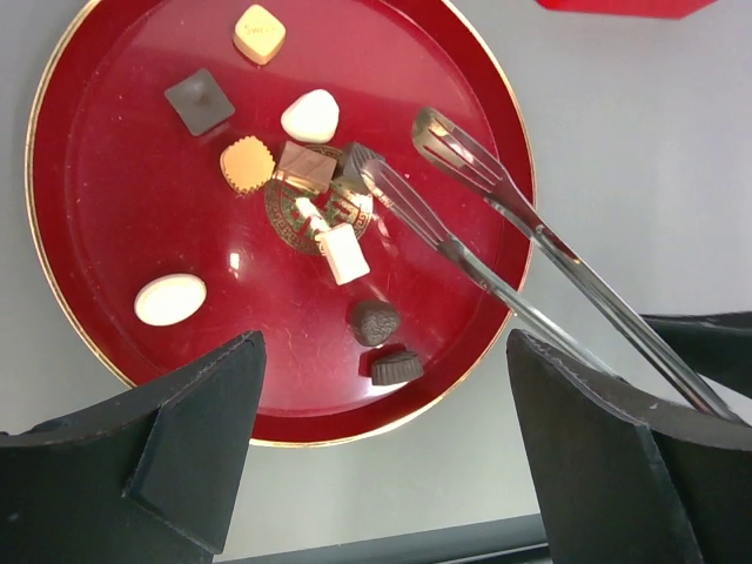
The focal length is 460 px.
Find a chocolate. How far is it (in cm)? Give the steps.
Location: (374, 317)
Edge pixels: (356, 338), (389, 304)
Size in the image = sqrt((389 - 356)^2 + (338 - 304)^2) = 47 px
Actual size ≈ 3.1 cm
Depth = focal length * actual size / size in the image = 460 * 3.1 / 47 = 30.3 cm
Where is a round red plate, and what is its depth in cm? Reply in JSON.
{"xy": [134, 206], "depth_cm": 25.6}
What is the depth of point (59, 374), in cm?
25.0
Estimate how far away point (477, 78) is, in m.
0.320
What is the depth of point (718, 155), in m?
0.435
